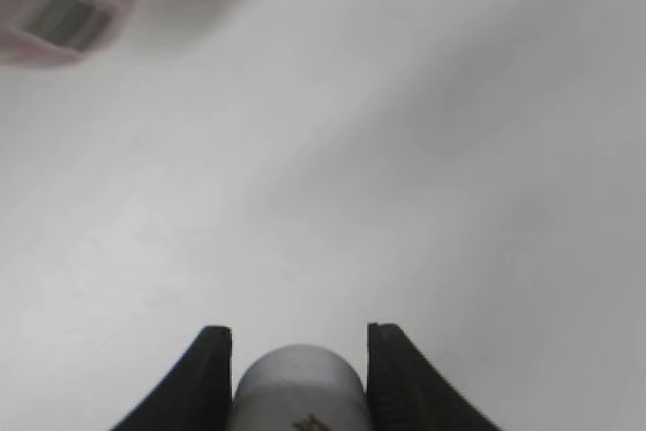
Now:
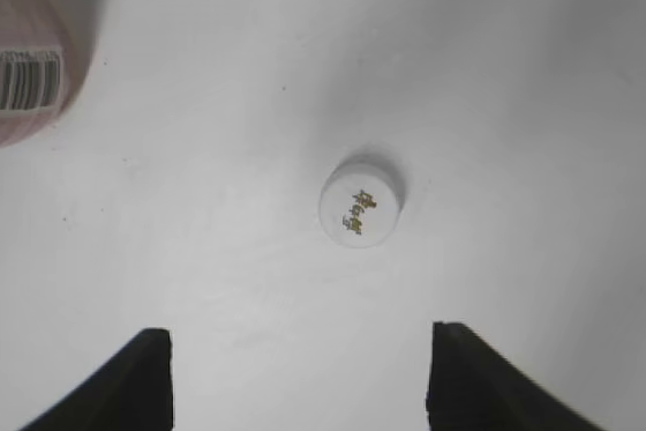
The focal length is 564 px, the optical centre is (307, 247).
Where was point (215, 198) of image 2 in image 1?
[203, 198]
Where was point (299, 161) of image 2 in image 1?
[273, 195]
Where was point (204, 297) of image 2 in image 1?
[163, 266]
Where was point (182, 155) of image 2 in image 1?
[192, 160]
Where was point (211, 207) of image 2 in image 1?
[197, 203]
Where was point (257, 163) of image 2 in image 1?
[244, 186]
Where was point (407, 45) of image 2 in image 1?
[369, 152]
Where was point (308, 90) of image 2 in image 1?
[297, 153]
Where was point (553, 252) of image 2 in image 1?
[411, 313]
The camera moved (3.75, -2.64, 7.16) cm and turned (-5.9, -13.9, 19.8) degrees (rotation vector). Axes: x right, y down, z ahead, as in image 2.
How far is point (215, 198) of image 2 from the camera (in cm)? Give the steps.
Match in image 1: (203, 198)
Lens distortion: small
Without the rotation = (203, 198) rotated by (5.9, 13.9, -19.8) degrees = (318, 156)
Parallax in x = 318 - 215 = 103 px
Pixels from centre = 318 - 307 = 11 px
Depth = (focal length * move right - pixels from centre * move ahead) / parallax = (564 * 3.75 - 11 * 7.16) / 103 = (2115 - 78.76) / 103 = 2036.24 / 103 = 19.8 cm
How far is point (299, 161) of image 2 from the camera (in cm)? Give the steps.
Match in image 1: (273, 195)
Lens distortion: small
Without the rotation = (273, 195) rotated by (5.9, 13.9, -19.8) degrees = (382, 127)
Parallax in x = 382 - 299 = 83 px
Pixels from centre = 382 - 307 = 75 px
Depth = (focal length * move right - pixels from centre * move ahead) / parallax = (564 * 3.75 - 75 * 7.16) / 83 = (2115 - 537) / 83 = 1578 / 83 = 19.0 cm
